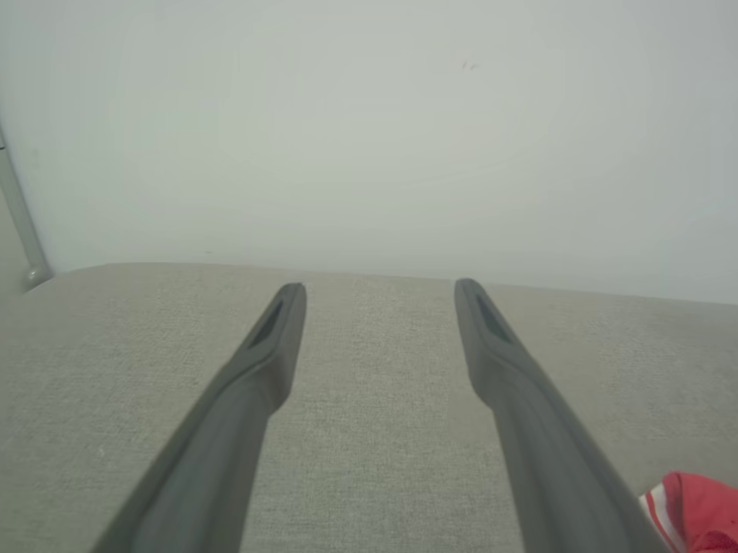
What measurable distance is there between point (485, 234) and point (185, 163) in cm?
48.6

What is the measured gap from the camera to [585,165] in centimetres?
56.2

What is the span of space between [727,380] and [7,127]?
3.176ft

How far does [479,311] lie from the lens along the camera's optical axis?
0.089m

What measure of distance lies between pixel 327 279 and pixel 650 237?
0.564 meters

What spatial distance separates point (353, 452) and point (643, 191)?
2.029 ft

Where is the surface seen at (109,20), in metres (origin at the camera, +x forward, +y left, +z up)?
(0.497, 0.343, 0.339)

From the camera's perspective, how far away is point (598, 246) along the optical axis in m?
0.626

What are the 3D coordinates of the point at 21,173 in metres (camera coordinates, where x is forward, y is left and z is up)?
(0.607, 0.543, 0.161)

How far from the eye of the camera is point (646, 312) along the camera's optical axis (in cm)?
44.3

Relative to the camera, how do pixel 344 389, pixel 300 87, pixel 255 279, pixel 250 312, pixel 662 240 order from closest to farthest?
pixel 344 389
pixel 250 312
pixel 255 279
pixel 300 87
pixel 662 240

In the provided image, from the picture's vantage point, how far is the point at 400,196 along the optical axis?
1.966 feet

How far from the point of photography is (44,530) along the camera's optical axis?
0.204m

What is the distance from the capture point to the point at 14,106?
1.821ft

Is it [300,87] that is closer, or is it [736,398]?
[736,398]

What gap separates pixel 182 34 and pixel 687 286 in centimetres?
92.9

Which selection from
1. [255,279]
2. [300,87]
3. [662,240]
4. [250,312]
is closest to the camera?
[250,312]

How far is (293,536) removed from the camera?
0.680 feet

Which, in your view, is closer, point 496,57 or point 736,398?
point 736,398

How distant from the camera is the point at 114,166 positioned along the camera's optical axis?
23.45 inches

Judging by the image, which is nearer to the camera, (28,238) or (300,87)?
(300,87)

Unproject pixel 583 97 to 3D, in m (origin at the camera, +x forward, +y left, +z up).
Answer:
(0.518, -0.314, 0.263)

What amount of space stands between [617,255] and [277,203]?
1.935ft
